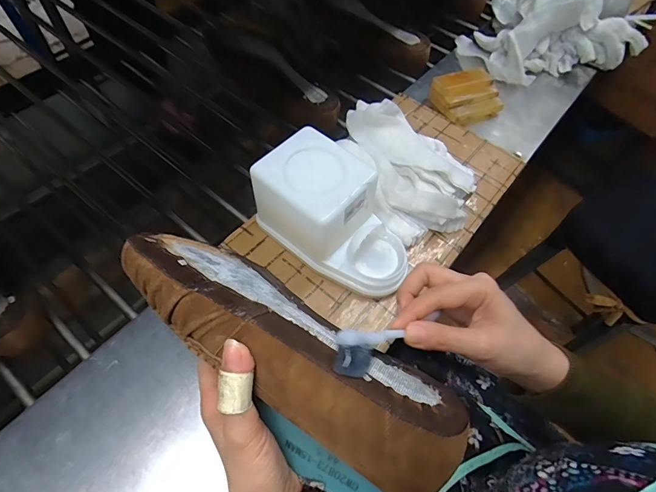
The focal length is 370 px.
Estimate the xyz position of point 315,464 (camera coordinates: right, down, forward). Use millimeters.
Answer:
(-8, 147, 248)

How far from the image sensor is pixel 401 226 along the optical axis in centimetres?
46.9

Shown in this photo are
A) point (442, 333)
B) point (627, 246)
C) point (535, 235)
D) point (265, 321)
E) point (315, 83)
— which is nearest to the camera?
point (265, 321)

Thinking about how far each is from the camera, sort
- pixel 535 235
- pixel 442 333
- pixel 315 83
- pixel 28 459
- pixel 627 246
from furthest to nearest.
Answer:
pixel 535 235
pixel 627 246
pixel 315 83
pixel 28 459
pixel 442 333

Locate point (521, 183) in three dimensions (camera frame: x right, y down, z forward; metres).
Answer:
(0.854, -0.275, 1.618)

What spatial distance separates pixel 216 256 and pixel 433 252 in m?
0.278

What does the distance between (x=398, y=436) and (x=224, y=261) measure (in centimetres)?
18.1

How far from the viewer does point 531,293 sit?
124.9 centimetres

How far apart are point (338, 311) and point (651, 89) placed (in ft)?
4.331

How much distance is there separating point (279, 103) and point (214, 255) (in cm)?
40.2

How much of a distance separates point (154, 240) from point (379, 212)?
0.894ft

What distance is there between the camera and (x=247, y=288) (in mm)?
262

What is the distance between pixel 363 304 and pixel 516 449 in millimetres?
202

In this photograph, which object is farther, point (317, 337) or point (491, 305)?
point (491, 305)

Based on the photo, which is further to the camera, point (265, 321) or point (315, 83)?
point (315, 83)

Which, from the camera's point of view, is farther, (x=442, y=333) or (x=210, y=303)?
(x=442, y=333)

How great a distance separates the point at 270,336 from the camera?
0.737 ft

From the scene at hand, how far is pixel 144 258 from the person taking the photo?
0.864ft

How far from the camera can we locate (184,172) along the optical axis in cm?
59.9

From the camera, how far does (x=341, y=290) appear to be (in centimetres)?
43.3

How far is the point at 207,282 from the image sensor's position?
0.816 ft

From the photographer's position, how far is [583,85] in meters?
0.710

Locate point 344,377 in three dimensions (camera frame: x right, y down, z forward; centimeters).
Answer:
(1.0, 7.7, 21.6)
